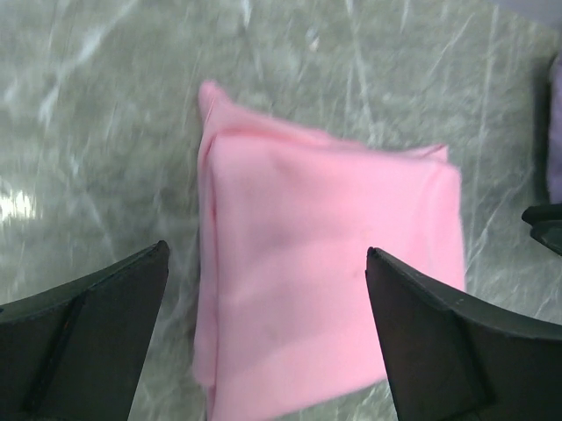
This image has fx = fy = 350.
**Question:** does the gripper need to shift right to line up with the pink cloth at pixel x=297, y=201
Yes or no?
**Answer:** yes

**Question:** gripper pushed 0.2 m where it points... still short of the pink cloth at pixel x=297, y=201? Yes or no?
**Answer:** no

